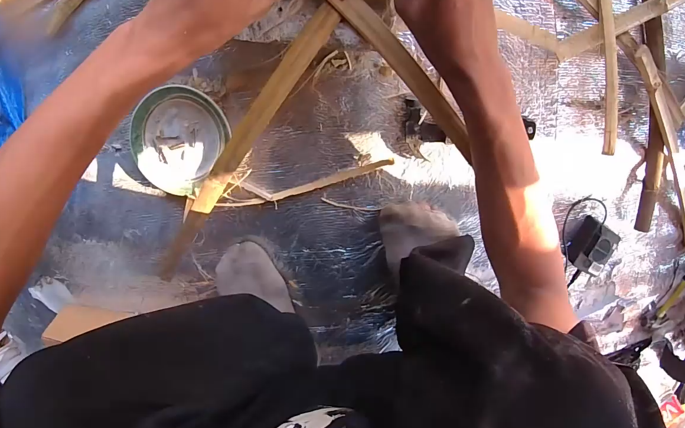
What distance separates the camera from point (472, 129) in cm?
28.4

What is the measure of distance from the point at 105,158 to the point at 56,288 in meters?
0.32

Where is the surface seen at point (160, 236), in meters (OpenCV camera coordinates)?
(-0.252, 0.033, 0.461)

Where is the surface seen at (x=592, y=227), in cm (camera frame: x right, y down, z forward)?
(37.4, 2.4, 44.6)

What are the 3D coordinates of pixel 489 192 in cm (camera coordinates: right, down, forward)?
(13.4, -1.8, 31.2)

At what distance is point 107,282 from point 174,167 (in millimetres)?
253

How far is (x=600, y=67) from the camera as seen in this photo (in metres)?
0.37

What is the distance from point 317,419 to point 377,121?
30.8cm

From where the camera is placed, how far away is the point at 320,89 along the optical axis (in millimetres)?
378

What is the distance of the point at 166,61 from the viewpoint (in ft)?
0.60

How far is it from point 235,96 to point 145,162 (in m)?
0.15

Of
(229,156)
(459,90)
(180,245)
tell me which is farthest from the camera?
(180,245)

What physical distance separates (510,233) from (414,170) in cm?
14.9

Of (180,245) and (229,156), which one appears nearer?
(229,156)

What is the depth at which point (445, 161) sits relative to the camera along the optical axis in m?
0.42

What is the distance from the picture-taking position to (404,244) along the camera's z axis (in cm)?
43.6

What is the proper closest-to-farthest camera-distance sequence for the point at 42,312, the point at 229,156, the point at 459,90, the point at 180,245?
1. the point at 459,90
2. the point at 229,156
3. the point at 180,245
4. the point at 42,312

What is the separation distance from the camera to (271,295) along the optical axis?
0.47 meters

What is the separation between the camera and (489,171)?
29.8cm

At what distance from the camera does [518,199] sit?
29.7cm

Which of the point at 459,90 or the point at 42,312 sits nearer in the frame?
the point at 459,90

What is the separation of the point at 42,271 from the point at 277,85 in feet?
1.89
